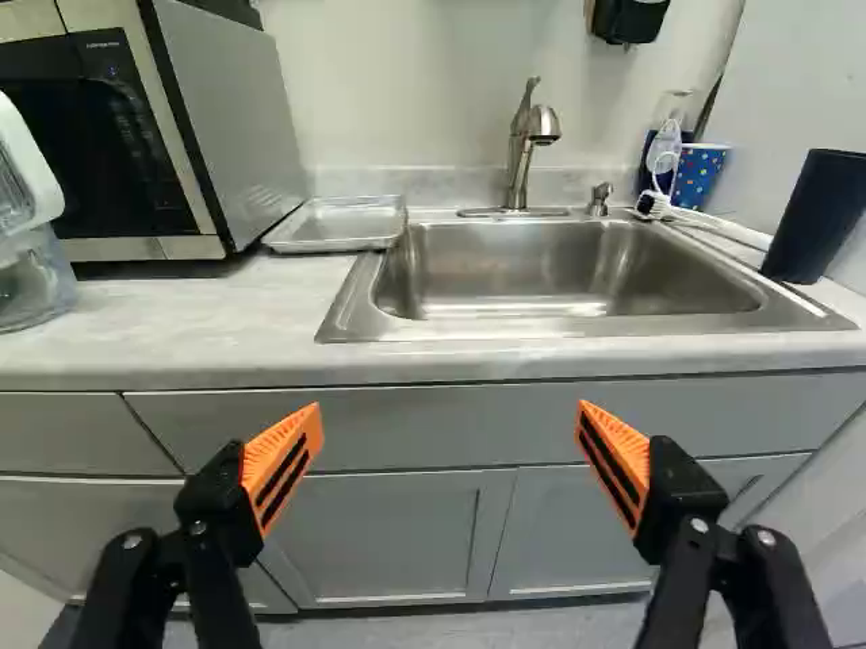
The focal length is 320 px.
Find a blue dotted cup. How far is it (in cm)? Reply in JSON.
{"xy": [701, 162], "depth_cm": 63.3}
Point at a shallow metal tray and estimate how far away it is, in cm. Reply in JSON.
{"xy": [353, 223], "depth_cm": 68.6}
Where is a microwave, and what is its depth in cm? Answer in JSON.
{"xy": [152, 102], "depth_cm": 34.8}
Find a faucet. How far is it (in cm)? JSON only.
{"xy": [533, 125], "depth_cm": 49.3}
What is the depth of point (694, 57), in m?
0.673
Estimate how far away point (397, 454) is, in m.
0.415
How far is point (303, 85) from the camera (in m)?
0.665
